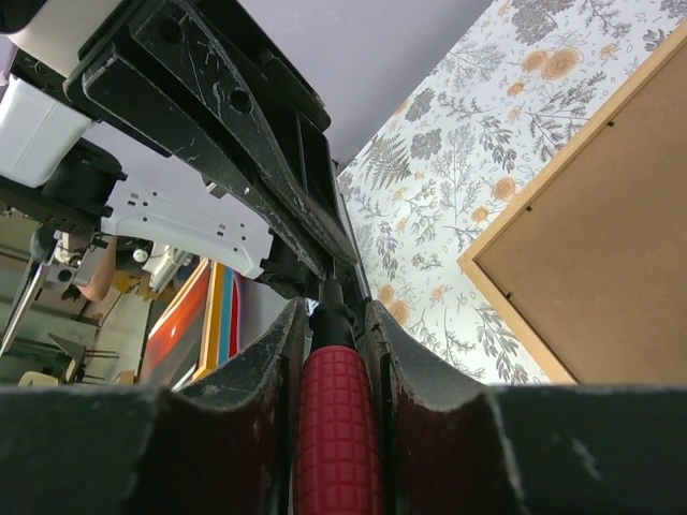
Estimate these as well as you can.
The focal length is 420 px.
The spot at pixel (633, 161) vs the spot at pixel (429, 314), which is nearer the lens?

The spot at pixel (633, 161)

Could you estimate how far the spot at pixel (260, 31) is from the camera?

About 18.6 centimeters

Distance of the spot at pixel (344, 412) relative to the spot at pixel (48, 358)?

About 630.4 centimeters

